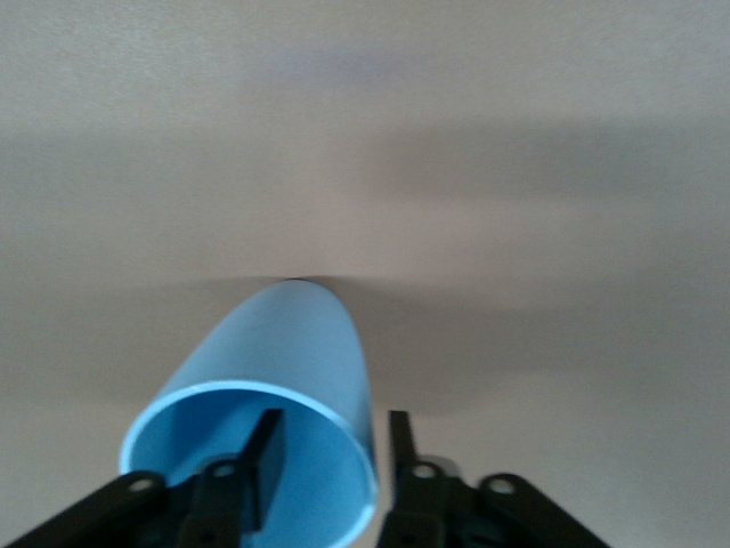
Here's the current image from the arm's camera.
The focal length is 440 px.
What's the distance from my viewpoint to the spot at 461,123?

Maybe 7.6 in.

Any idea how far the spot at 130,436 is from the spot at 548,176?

~7.5 in

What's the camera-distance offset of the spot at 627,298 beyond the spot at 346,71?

Roughly 1.4 in.

